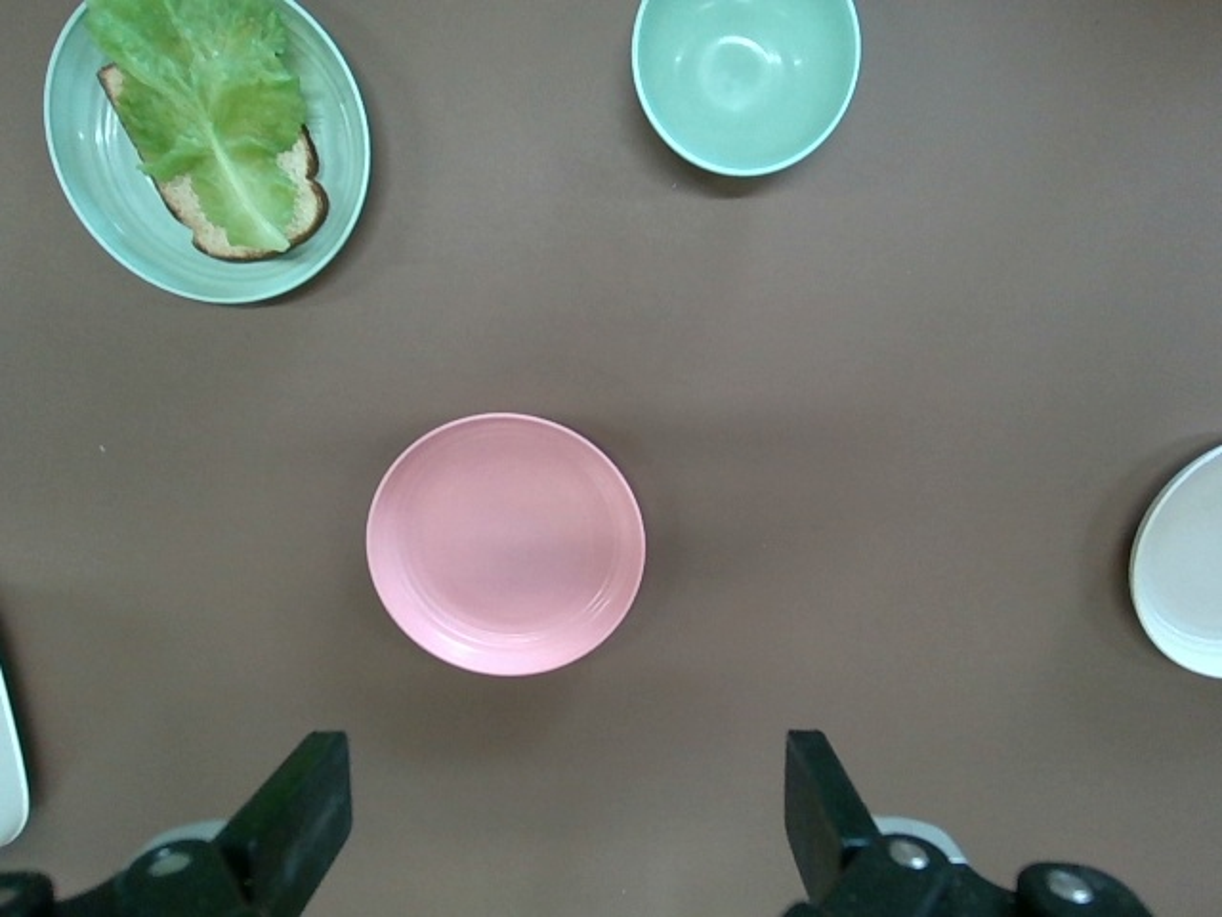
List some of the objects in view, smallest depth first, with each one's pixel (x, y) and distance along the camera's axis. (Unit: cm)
1. green lettuce leaf: [210, 96], 44.2 cm
2. mint green plate: [734, 86], 46.5 cm
3. mint green plate: [94, 161], 46.9 cm
4. bread slice: [298, 161], 47.0 cm
5. pink plate: [501, 543], 55.0 cm
6. white plate: [1177, 556], 55.1 cm

